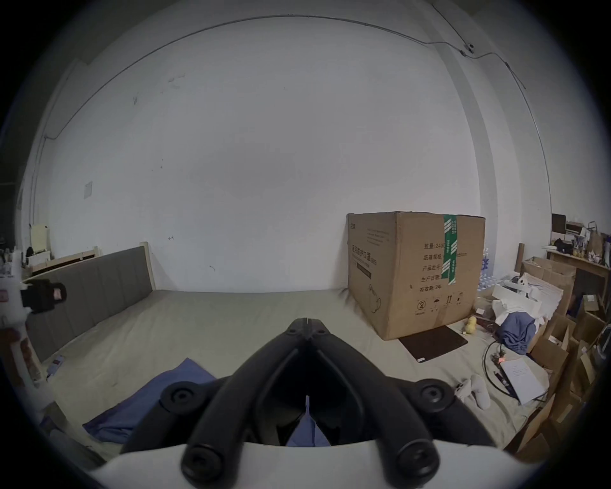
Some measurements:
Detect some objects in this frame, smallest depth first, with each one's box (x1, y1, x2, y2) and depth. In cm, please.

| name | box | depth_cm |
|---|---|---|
| dark brown flat board | [399, 326, 468, 363] | 51.6 |
| large cardboard box | [348, 212, 485, 339] | 56.5 |

